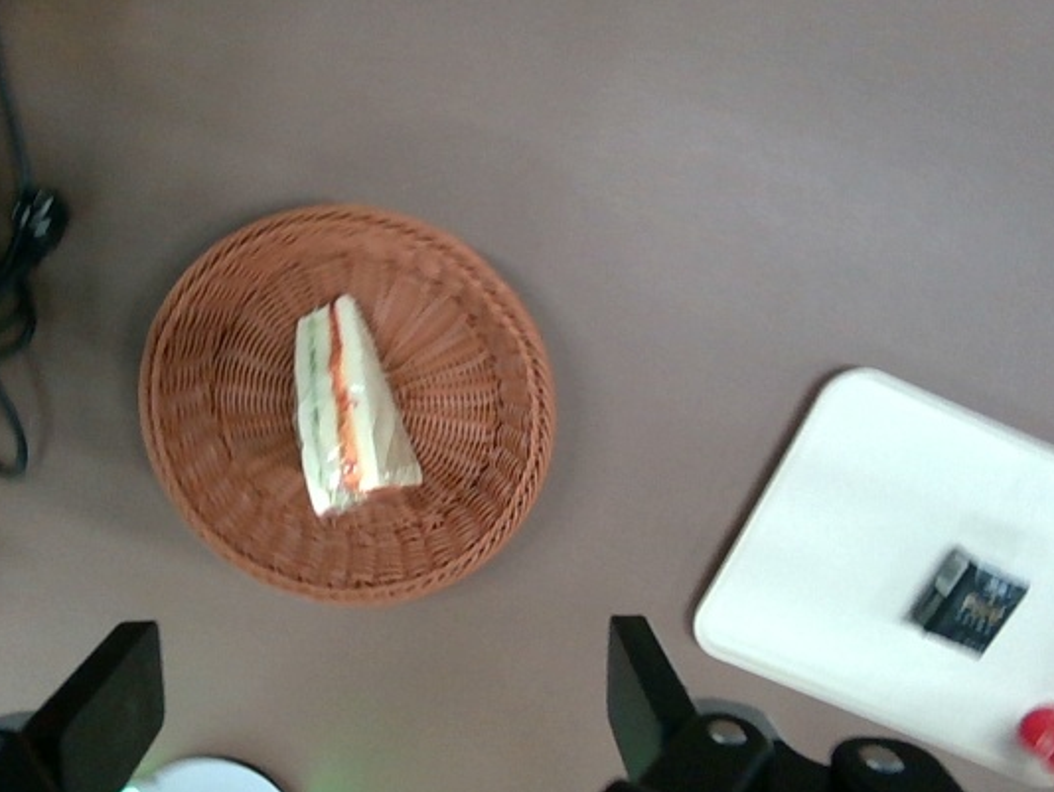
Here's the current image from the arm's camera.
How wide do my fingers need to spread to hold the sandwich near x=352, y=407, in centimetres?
7.0
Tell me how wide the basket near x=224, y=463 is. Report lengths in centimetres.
28.9
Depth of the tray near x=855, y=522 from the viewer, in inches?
24.0
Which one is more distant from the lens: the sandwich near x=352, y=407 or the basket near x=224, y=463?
basket
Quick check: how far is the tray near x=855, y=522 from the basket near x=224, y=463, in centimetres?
49.8
